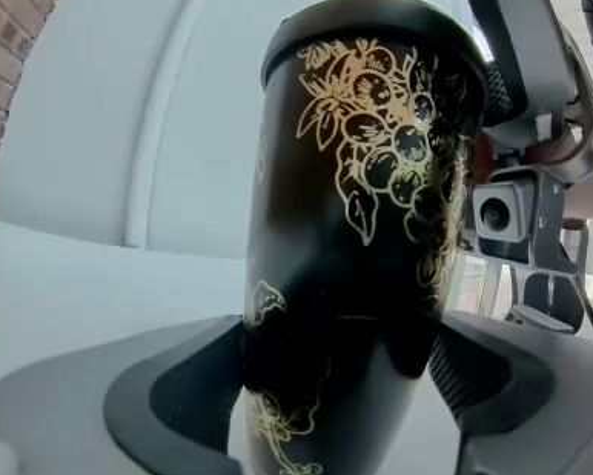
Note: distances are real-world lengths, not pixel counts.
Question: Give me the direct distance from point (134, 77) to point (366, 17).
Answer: Around 571mm, point to point.

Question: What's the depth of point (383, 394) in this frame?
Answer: The camera is 87mm from point (383, 394).

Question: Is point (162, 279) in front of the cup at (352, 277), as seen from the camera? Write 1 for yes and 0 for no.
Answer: 0

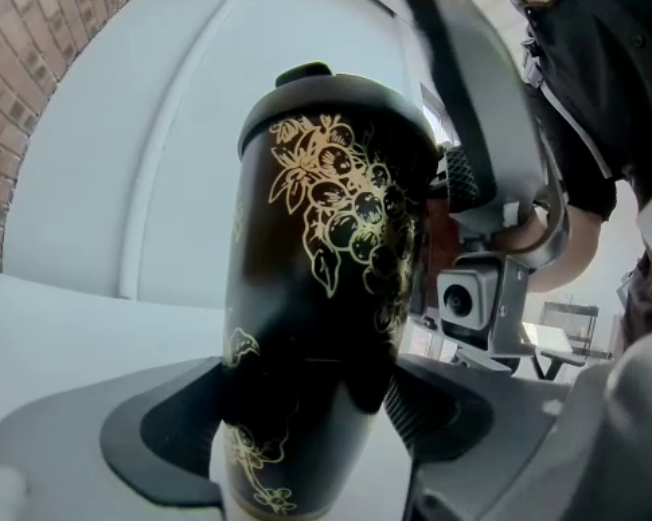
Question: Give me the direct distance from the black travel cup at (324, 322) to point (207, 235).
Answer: Around 481mm, point to point.

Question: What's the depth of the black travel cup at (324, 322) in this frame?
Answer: The camera is 74mm from the black travel cup at (324, 322).

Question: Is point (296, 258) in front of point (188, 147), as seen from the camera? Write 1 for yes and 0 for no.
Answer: 1

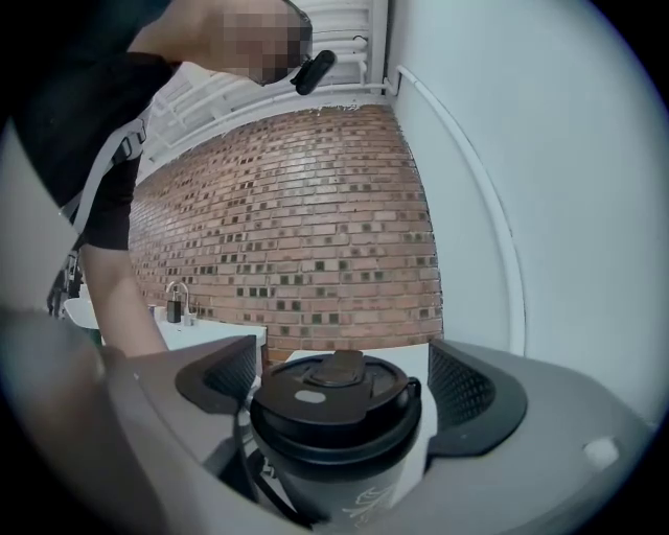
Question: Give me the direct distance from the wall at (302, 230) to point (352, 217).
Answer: Around 259mm, point to point.

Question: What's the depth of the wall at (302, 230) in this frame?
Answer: The camera is 780mm from the wall at (302, 230).

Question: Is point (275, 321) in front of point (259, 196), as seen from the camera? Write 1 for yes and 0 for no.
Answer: 1

